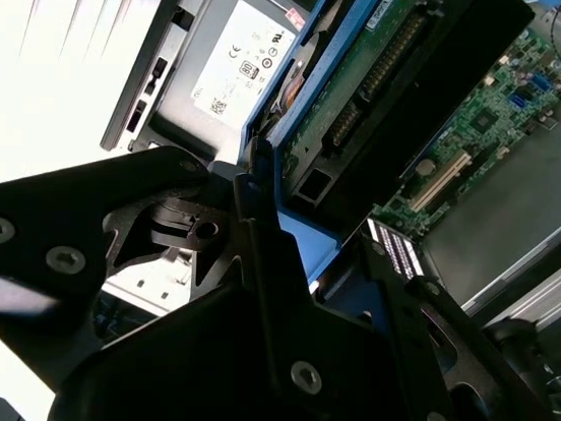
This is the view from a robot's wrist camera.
> Measure how far the spot at (327, 322) and the spot at (167, 40) are from each other.
a. 1059 mm
b. 233 mm
c. 497 mm
d. 2257 mm
b
> Measure how far the spot at (4, 260) and the spot at (289, 167) are from each other.
a. 176 mm
b. 48 mm
c. 92 mm
d. 25 mm
c
> Measure how far the spot at (290, 352) and the spot at (48, 348) are from each other.
a. 10 mm
b. 5 mm
c. 40 mm
d. 20 mm
c
> Give the depth of the spot at (327, 322) relative to the camera.
a. 83 mm
b. 185 mm
c. 124 mm
a
> Estimate how far from the lens the spot at (95, 233) is.
a. 16 mm
b. 161 mm
c. 35 mm
d. 75 mm
d
> closer to camera: the spot at (167, 40) or the spot at (4, 260)?
a. the spot at (4, 260)
b. the spot at (167, 40)
a
